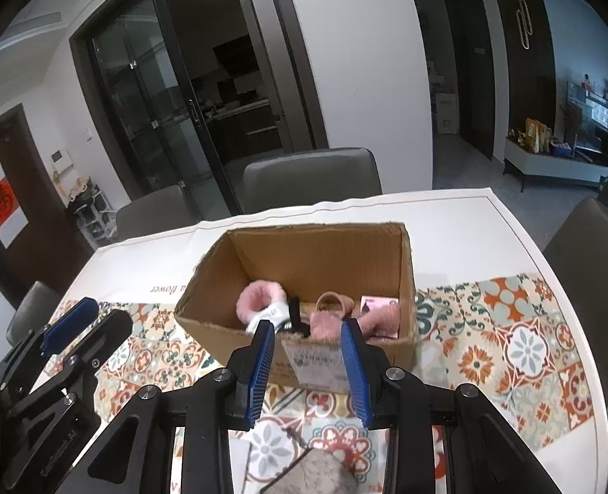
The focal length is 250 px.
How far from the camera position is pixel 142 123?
136.2 cm

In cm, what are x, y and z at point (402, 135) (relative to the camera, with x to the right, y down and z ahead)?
(52.9, -61.0, 120.6)

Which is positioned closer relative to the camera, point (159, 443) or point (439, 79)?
point (159, 443)

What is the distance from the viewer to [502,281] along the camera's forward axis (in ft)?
1.060

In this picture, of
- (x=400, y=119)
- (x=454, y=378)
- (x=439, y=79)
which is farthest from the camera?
(x=439, y=79)

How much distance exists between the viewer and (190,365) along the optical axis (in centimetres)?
34.8

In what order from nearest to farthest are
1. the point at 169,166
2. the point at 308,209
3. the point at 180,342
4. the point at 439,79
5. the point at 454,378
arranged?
1. the point at 454,378
2. the point at 180,342
3. the point at 308,209
4. the point at 169,166
5. the point at 439,79

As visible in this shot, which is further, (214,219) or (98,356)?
(214,219)

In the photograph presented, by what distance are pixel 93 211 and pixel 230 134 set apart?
2.161 meters

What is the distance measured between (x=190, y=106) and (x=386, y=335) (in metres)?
1.602

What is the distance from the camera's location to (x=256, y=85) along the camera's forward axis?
2.987 m

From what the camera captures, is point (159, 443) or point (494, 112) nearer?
point (159, 443)

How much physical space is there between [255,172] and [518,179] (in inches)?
97.01

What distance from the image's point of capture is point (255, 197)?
0.678 meters

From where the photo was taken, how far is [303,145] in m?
1.465

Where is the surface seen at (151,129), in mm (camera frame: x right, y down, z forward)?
(-1059, -836, 1401)

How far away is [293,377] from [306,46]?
4.357ft

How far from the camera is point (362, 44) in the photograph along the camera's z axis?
2.993ft

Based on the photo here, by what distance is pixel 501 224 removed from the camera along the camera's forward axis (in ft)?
1.377

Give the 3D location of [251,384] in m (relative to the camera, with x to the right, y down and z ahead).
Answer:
(-0.018, 0.048, 0.078)

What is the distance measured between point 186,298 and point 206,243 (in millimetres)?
387

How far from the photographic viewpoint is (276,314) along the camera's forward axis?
1.012ft

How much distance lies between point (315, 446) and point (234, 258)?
27.0 centimetres
